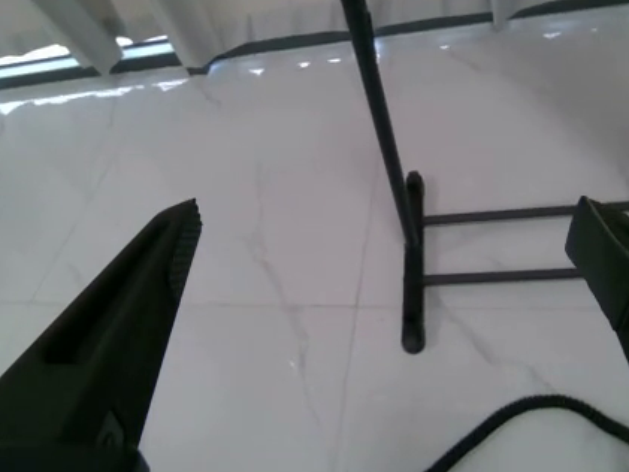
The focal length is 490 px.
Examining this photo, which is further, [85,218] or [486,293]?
[85,218]

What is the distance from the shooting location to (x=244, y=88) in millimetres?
1458

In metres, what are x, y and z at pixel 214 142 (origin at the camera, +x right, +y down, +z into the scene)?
(-0.274, -0.259, 1.352)

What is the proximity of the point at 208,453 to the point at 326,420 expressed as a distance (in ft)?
0.700

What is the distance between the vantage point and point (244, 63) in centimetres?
152.5

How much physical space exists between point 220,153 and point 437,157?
0.582 meters

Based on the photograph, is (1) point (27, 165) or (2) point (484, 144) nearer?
(2) point (484, 144)

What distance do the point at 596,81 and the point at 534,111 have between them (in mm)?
171

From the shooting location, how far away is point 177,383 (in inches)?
37.09

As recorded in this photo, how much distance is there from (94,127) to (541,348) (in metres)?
1.420

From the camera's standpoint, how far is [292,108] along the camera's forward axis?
4.422ft

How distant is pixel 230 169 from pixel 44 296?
0.534 metres

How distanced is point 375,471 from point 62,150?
4.382 feet

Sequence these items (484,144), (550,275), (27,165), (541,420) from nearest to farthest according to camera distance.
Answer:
(541,420), (550,275), (484,144), (27,165)

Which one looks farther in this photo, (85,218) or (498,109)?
(85,218)

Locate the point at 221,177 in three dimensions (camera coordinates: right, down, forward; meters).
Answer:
(-0.235, -0.153, 1.261)

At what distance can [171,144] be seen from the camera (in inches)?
55.12

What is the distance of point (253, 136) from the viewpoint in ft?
4.344

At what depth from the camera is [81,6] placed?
150.8 cm

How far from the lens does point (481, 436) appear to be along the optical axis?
0.726m

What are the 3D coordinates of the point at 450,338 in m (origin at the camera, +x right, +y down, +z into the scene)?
(0.237, 0.178, 0.831)

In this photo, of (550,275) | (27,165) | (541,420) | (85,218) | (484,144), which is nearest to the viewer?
(541,420)

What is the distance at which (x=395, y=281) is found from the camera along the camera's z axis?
0.930 m
